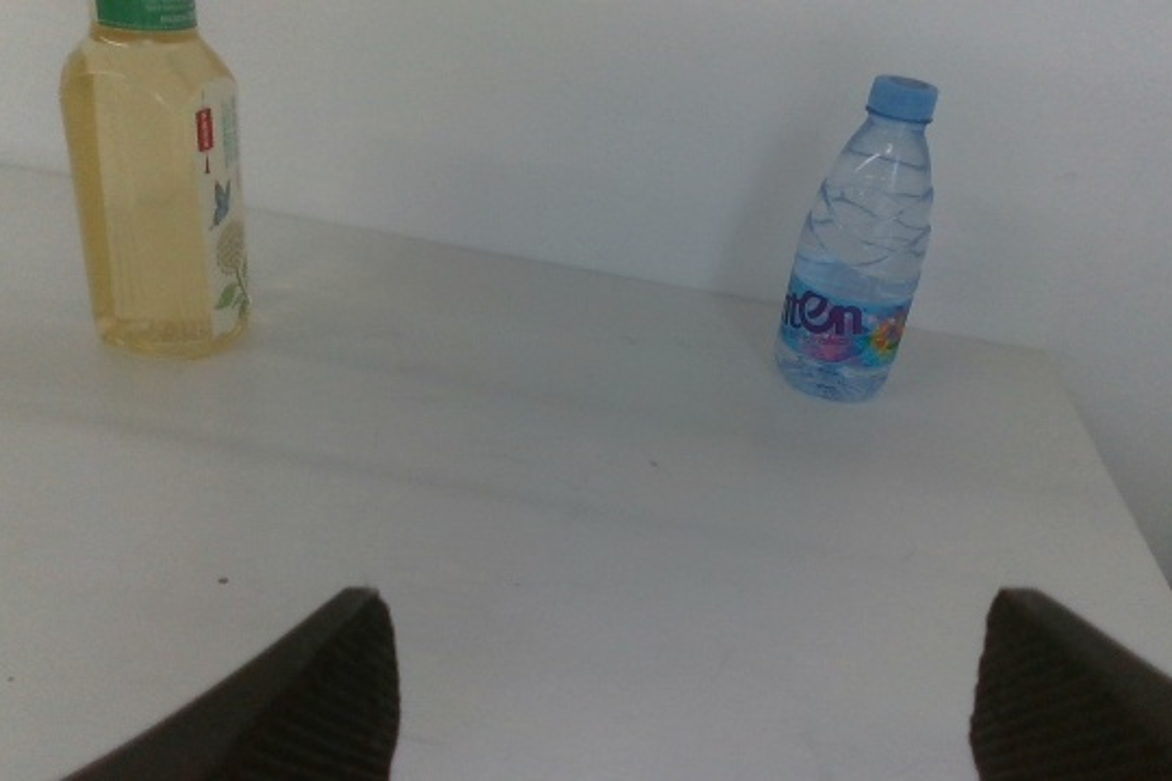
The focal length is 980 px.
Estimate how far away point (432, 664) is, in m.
0.333
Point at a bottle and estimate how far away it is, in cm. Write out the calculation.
Location: (862, 246)
Opposite edges: (826, 398), (902, 77)
Size in pixels = sqrt((902 - 826)**2 + (398 - 77)**2) = 330 px
Real size ~ 16.9 cm
Depth = focal length * real size / size in pixels = 980 * 16.9 / 330 = 50.2 cm
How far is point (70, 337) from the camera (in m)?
0.486
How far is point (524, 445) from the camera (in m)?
0.459
